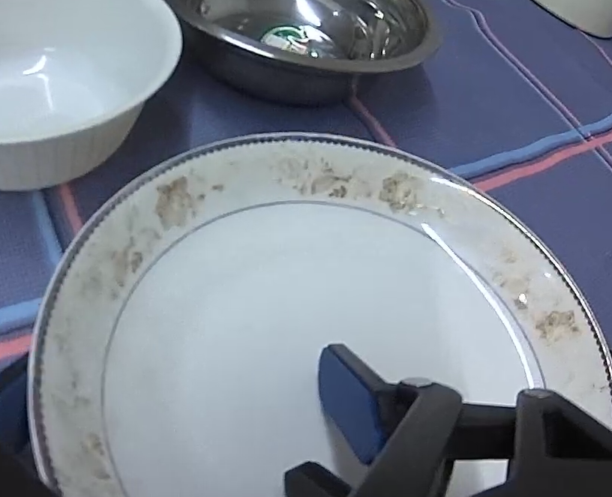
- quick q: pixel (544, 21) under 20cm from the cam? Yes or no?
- No.
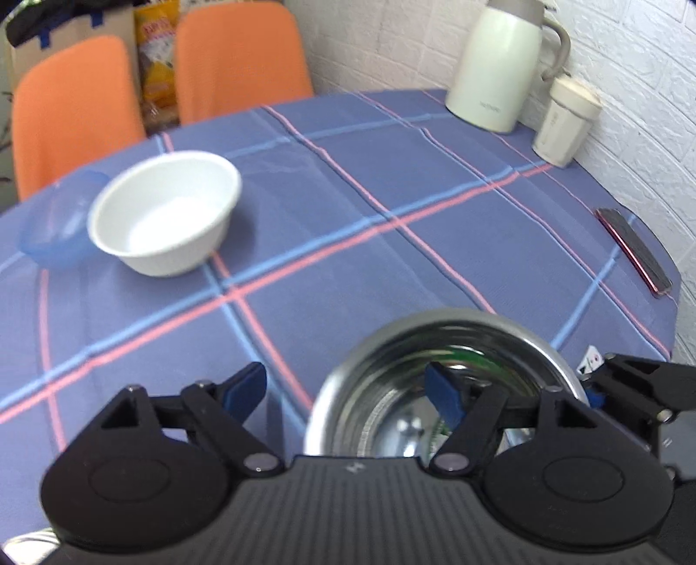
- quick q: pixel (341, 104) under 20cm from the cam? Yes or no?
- No.
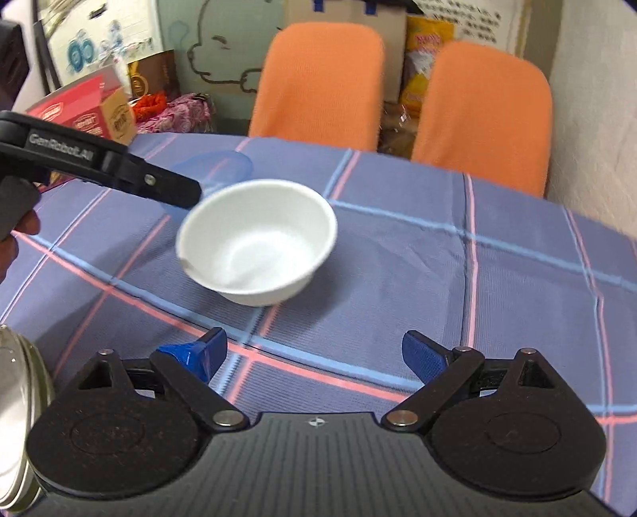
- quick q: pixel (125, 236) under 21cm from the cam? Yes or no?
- No.
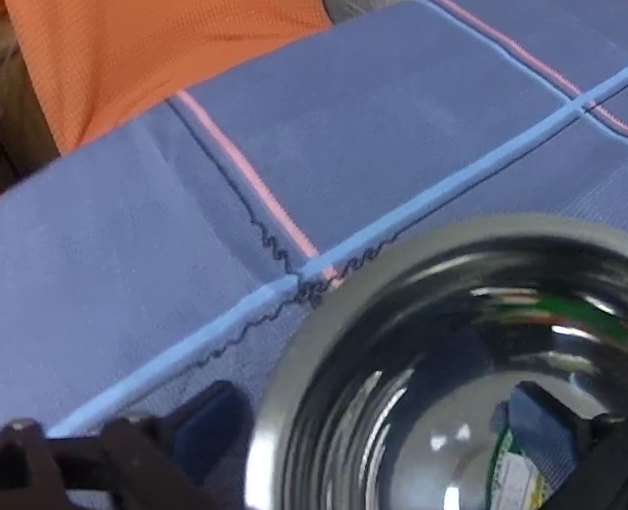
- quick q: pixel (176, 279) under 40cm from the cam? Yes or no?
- Yes.
